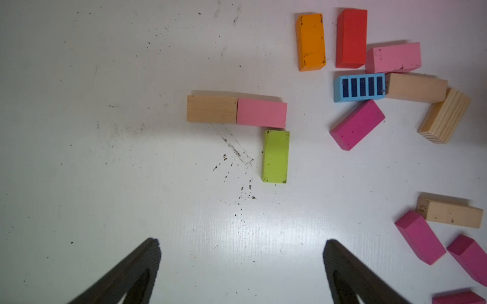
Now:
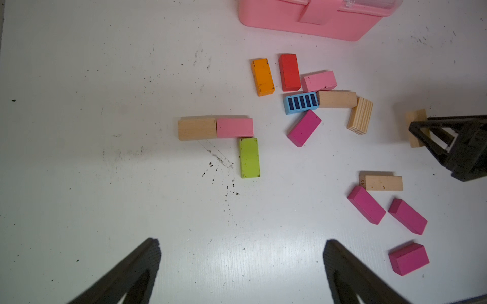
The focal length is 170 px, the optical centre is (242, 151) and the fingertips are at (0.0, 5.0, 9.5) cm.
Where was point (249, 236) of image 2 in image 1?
[262, 248]
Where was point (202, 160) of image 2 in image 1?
[214, 150]
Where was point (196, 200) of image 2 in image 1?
[203, 198]
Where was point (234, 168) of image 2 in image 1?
[254, 165]
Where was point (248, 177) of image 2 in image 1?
[271, 182]
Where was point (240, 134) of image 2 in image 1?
[267, 123]
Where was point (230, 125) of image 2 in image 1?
[256, 109]
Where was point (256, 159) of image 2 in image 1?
[284, 160]
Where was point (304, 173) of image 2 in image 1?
[344, 185]
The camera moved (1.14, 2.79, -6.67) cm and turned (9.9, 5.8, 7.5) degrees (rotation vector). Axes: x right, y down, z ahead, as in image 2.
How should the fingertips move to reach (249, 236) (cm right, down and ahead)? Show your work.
Match in image 1: (262, 248)
Lens distortion: small
Without the rotation = (262, 248) rotated by (-9.9, -5.8, -7.5) degrees = (262, 287)
Parallax in y = 287 - 236 = 51 px
Pixels from centre = 287 - 151 = 136 px
Depth = (focal length · move down - pixels from centre · move ahead) / parallax = (170 · 2.79 - 136 · (-6.67)) / 51 = (474.3 - (-907.12)) / 51 = 1381.42 / 51 = 27.1 cm
Right of the camera ≈ 1.0 cm
Down from the camera ≈ 12.7 cm
From the fingertips = (right, down, depth) - fingertips = (1.0, 12.7, 27.1) - (0.0, 5.0, 9.5) = (1.0, 7.7, 17.6) cm
If I closed now, would that point be between the fingertips? no
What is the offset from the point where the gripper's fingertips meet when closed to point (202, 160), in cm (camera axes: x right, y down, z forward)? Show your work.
Match in image 1: (214, 150)
Lens distortion: small
Without the rotation = (214, 150) rotated by (-9.9, -5.8, -7.5) degrees = (197, 185)
Parallax in y = 185 - 160 = 25 px
Pixels from centre = 185 - 151 = 34 px
Depth = (focal length · move down - pixels from centre · move ahead) / parallax = (170 · 2.79 - 34 · (-6.67)) / 25 = (474.3 - (-226.78)) / 25 = 701.08 / 25 = 28.0 cm
Right of the camera = (x - centre x) · depth / focal length = (202 - 242) · 28.0 / 170 = -6.6 cm
Down from the camera = (y - centre y) · depth / focal length = (160 - 151) · 28.0 / 170 = 1.5 cm
From the fingertips = (right, down, depth) - fingertips = (-6.6, 1.5, 28.0) - (0.0, 5.0, 9.5) = (-6.6, -3.5, 18.5) cm
If I closed now, would that point be between the fingertips? no
